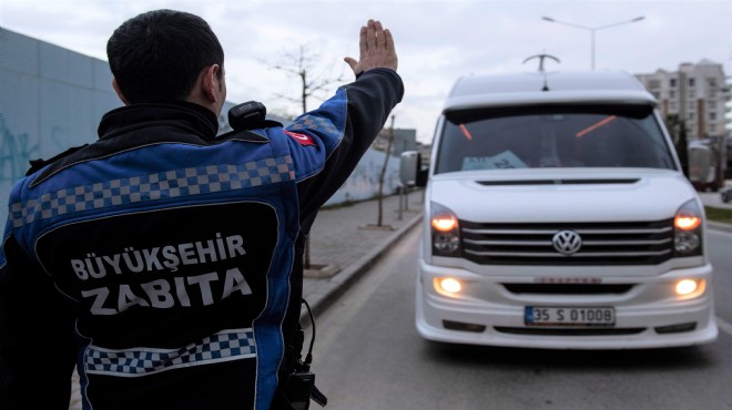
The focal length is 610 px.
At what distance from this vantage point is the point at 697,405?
3723 millimetres

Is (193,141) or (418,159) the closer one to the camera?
(193,141)

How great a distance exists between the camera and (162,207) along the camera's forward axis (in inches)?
47.6

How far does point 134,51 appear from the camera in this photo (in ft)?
4.30

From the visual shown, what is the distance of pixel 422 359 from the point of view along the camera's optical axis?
4.81 meters

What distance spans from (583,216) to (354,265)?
5.43 metres

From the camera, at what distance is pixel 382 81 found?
4.98ft

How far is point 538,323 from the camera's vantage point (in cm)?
421

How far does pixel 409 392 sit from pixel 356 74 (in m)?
2.97

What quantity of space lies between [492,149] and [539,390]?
6.93ft

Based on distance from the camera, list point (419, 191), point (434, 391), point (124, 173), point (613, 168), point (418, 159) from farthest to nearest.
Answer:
point (419, 191) > point (418, 159) > point (613, 168) > point (434, 391) > point (124, 173)

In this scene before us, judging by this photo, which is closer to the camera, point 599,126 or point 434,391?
point 434,391

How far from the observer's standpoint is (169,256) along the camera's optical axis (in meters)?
1.23

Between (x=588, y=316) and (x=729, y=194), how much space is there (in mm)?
37877

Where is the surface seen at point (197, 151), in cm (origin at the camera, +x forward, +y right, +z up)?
(121, -33, 11)

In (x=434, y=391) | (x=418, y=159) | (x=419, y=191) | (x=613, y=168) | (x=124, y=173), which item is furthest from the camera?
(x=419, y=191)

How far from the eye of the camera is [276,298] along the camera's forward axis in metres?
1.32

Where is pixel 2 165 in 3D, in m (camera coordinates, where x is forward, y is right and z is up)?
(6.31, -3.75, 0.41)

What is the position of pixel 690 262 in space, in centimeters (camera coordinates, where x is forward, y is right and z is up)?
(421, 223, -39)

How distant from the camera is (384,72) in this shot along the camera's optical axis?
1.55m

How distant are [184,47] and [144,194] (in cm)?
34

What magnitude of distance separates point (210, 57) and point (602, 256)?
11.4 ft

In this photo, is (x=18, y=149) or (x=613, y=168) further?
(x=18, y=149)
